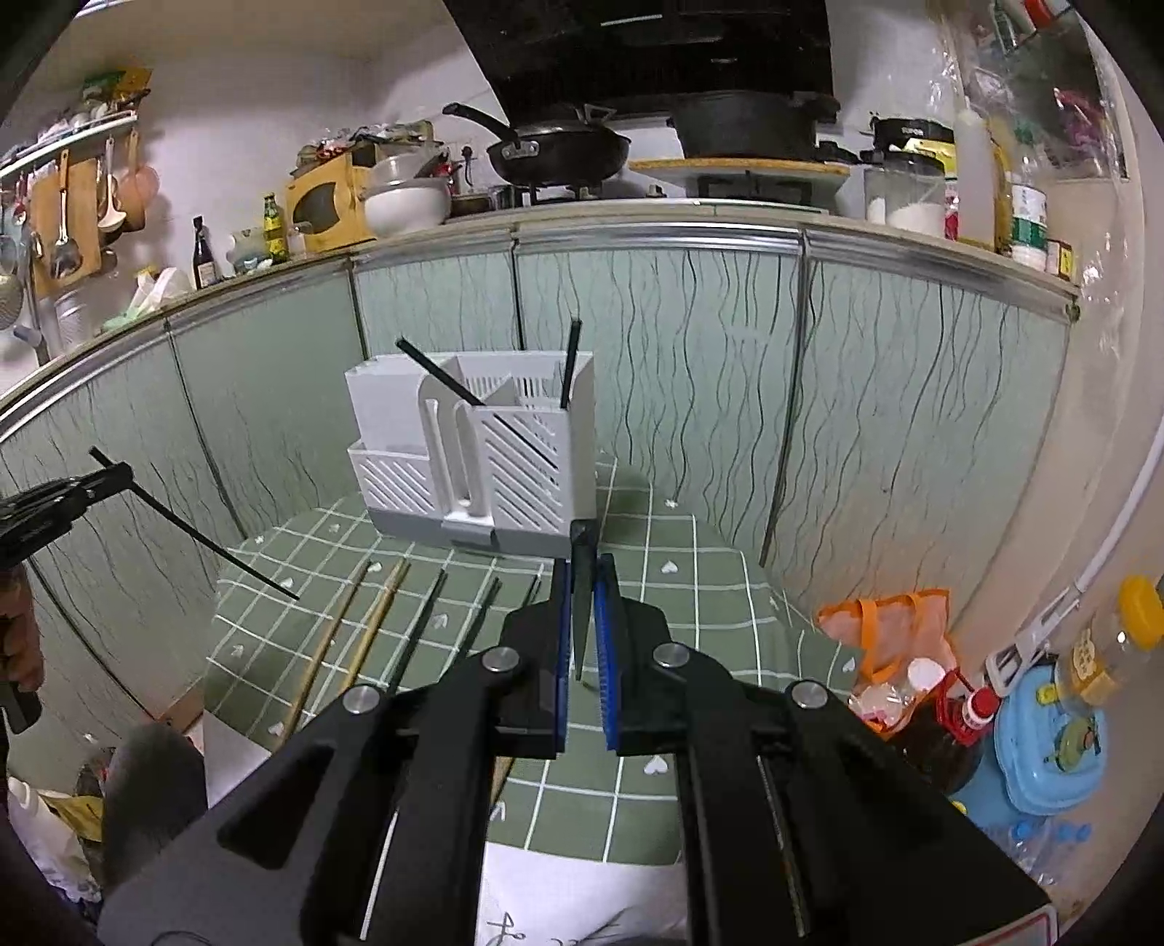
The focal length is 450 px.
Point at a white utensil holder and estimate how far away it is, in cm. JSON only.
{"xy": [446, 471], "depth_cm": 39.8}
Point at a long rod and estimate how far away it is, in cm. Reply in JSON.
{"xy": [284, 592], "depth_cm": 38.4}
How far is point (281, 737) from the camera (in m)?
0.24
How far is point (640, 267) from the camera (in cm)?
59.6
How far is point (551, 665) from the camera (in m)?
0.08
